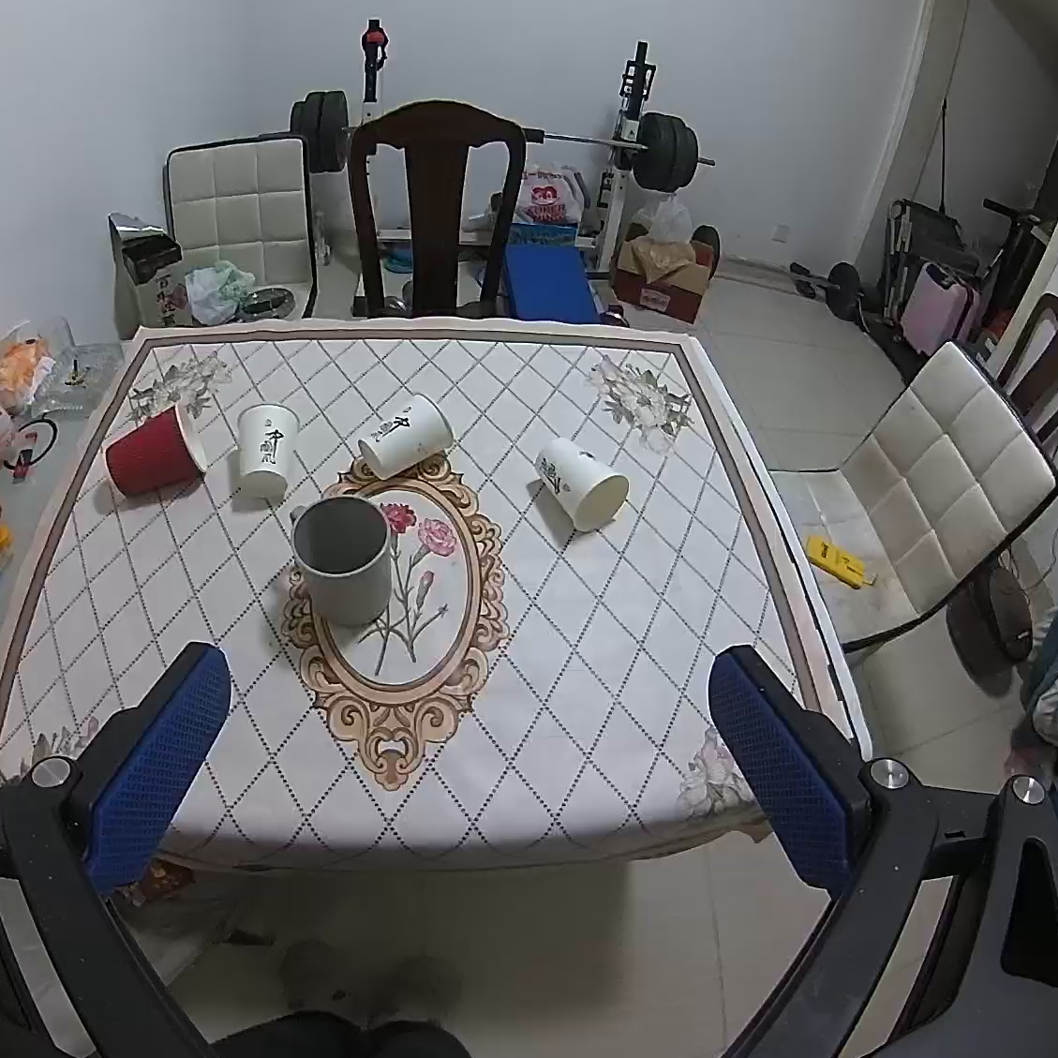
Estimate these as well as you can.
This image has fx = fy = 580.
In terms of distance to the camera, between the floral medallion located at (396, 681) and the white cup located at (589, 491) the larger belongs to the white cup.
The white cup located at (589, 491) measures sixty-one millimetres across.
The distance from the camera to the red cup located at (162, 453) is five hundred seventy millimetres.
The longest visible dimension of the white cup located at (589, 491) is one hundred two millimetres.
